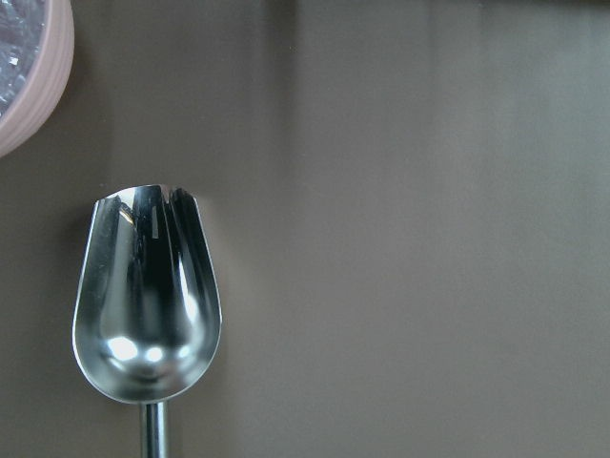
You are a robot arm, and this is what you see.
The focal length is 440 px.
Prompt: distance camera point (484, 247)
Answer in centimeters.
Response: 34.6 cm

Prompt: For this image, determine the depth of point (519, 441). Answer in centimeters.
Response: 35.2 cm

Prompt: Range to point (478, 221) (centimeters)?
Response: 34.5 cm

Prompt: i need the depth for point (239, 44)
Answer in centimeters.
Response: 33.0 cm

Prompt: 87 cm — is point (498, 421) closer than that to the camera? Answer yes or no.
Response: Yes

Prompt: Looking at this photo, what's the depth of point (541, 46) (centimeters)?
Response: 34.5 cm

Prompt: Depth reading at point (380, 428) (centimeters)?
Response: 34.4 cm

Prompt: Distance, point (478, 221) to point (239, 44) (centimeters)?
Response: 22.8 cm

